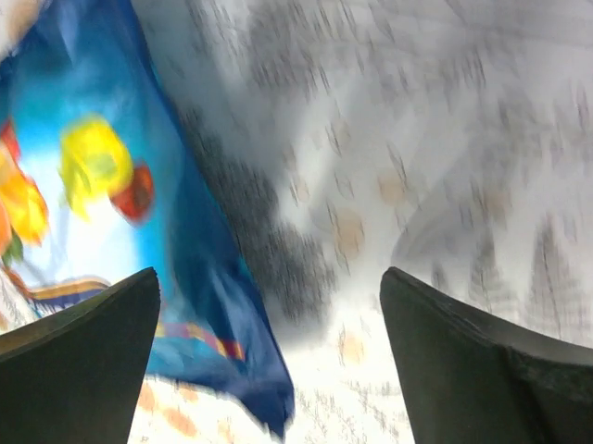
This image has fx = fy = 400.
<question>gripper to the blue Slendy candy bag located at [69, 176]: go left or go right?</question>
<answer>The blue Slendy candy bag located at [69, 176]? left.</answer>
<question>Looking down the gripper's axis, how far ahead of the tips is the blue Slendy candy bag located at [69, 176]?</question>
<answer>I'd say 0.042 m.</answer>
